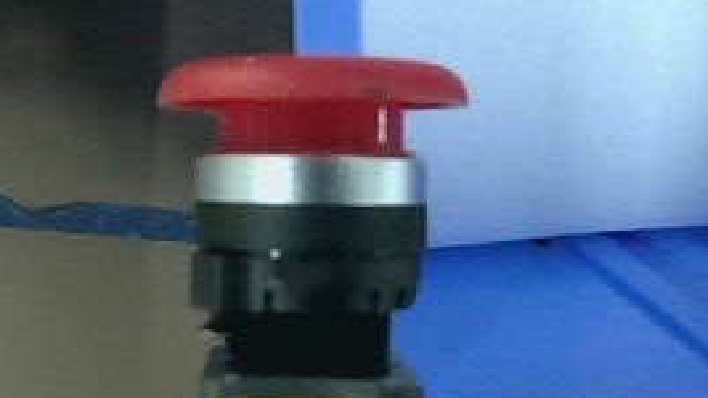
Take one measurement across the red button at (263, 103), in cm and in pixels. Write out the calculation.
Physical size ≈ 3.6 cm
Endpoints: (160, 101), (449, 107)
Size in the image = √((449 - 160)² + (107 - 101)²) = 289 px
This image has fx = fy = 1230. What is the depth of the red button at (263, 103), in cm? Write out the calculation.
Depth = focal length · physical size / size in the image = 1230 · 3.6 / 289 = 15.3 cm
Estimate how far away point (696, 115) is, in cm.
33.1
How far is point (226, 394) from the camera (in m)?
0.14
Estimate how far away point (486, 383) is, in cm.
25.4
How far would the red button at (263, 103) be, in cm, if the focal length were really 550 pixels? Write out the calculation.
Depth = focal length · physical size / size in the image = 550 · 3.6 / 289 = 6.9 cm
